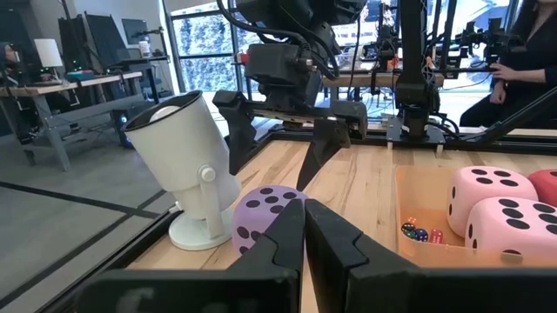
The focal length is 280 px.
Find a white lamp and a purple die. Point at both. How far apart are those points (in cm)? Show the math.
White lamp: pixel (172, 133), depth ≈ 32.3 cm
Purple die: pixel (264, 203), depth ≈ 33.5 cm
Gap in the image plane ≈ 13.2 cm
Depth gap = 33.5 - 32.3 = 1.2 cm
Distance = √(gap in the image plane² + depth gap²) = √(13.2² + 1.2²) = 13.3 cm
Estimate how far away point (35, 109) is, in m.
2.717
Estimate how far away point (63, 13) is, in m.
3.741
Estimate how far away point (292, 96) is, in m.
0.308
